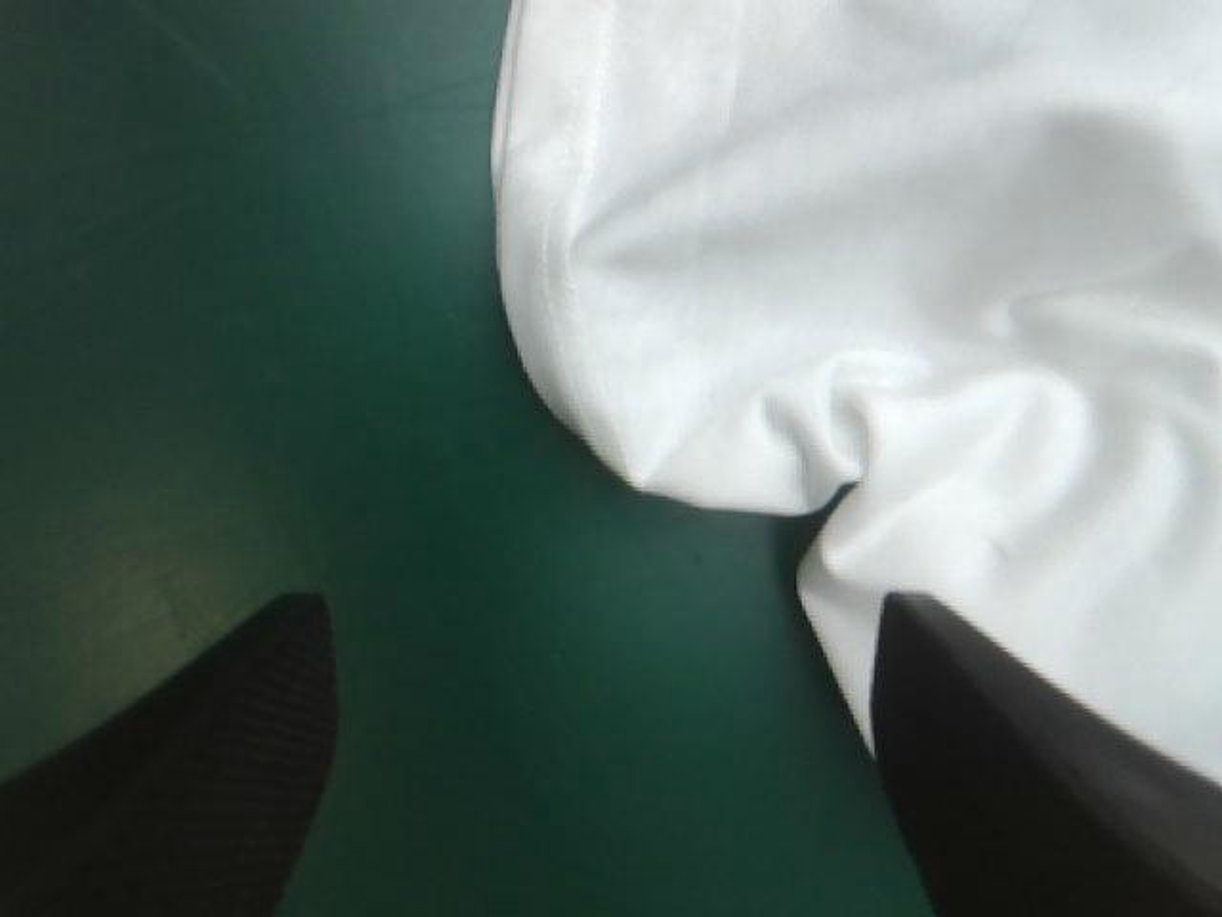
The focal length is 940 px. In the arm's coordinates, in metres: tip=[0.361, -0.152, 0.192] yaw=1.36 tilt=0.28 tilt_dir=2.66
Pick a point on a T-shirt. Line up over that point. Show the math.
T-shirt: at (860, 249)
Where the gripper would land: (577, 508)
Error right in the image ≈ 0.067 m
Error up in the image ≈ 0.057 m
Image right, in the arm's axes = (cos(yaw), sin(yaw)) = (cos(1.36), sin(1.36)) = (0.209, 0.978)
Image up, in the arm's axes = (-sin(yaw), cos(yaw)) = (-0.978, 0.209)
Move = error right · image right + error up · image up = 0.067 · (0.209, 0.978) + 0.057 · (-0.978, 0.209) = (-0.042, 0.077) m
Target = tip + move = (0.361, -0.152) + (-0.042, 0.077) = (0.319, -0.075) m
Length of the move = √((-0.042)² + 0.077²) = 0.088 m
Lined up before the move (within 0.02 m)? 0.088 ≥ 0.02, so no
